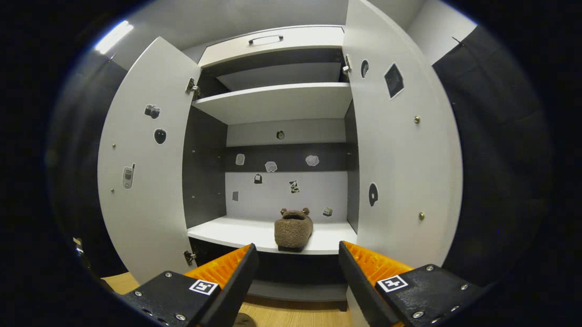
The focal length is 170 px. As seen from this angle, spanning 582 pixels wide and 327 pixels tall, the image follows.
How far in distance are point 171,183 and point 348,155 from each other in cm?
56.1

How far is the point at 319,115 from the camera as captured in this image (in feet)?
2.061

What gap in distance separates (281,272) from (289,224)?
313 millimetres

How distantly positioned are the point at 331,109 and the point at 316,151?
18.9 cm

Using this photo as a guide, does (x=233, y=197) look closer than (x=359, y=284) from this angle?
No

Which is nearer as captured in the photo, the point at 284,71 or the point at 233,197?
the point at 284,71

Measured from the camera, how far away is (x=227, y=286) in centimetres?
7.2

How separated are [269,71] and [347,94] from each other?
299mm

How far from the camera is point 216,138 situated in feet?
1.997

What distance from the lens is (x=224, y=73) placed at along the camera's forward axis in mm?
508

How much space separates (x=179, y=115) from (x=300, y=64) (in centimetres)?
42.8

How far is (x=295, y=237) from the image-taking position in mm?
333

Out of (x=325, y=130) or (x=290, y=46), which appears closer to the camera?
(x=290, y=46)

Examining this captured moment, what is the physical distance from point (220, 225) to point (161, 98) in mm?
476

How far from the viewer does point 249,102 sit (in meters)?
0.492

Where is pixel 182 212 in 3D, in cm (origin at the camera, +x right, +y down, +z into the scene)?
(-31.0, 15.9, 39.4)

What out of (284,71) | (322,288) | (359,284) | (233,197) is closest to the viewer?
(359,284)

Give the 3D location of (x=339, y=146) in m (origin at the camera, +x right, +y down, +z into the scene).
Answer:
(0.185, -0.073, 0.628)

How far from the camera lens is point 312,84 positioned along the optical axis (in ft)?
1.358

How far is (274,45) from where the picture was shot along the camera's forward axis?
15.60 inches

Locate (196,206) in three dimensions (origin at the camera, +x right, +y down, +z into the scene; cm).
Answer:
(-30.8, 15.7, 47.1)

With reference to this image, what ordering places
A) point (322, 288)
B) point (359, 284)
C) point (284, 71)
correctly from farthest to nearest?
point (284, 71), point (322, 288), point (359, 284)

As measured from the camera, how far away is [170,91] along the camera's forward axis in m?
0.326
